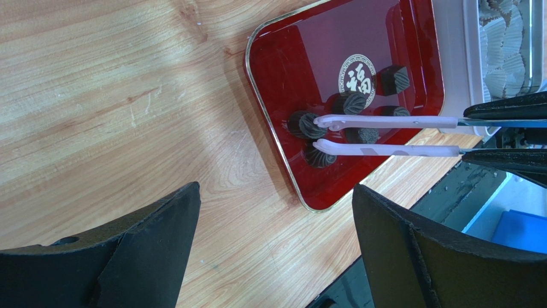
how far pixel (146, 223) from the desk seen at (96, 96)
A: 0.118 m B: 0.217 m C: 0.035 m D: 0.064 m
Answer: A
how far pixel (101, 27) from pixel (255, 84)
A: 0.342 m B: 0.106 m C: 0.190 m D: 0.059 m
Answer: B
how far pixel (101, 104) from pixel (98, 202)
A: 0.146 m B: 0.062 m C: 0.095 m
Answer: B
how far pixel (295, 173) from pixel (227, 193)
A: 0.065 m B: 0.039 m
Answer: A
